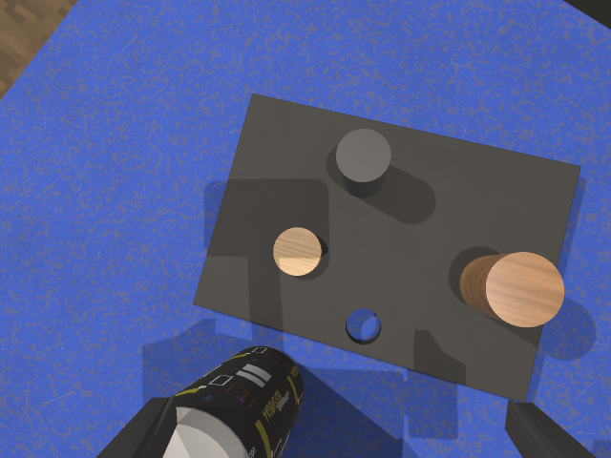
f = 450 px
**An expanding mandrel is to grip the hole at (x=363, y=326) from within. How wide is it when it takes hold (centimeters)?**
2.1 centimetres.

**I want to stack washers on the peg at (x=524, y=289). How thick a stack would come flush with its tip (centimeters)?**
5.4 centimetres.

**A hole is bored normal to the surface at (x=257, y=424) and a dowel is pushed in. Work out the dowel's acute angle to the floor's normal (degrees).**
90°.

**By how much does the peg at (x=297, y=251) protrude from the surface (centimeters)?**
0.8 centimetres.

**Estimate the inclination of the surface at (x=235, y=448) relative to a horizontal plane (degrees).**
45°.

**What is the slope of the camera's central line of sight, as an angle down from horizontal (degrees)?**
81°.

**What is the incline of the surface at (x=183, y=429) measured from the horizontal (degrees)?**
2°.

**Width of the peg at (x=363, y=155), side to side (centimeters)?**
2.7 centimetres.

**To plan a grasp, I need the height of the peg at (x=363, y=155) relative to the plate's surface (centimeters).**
4.8 centimetres.

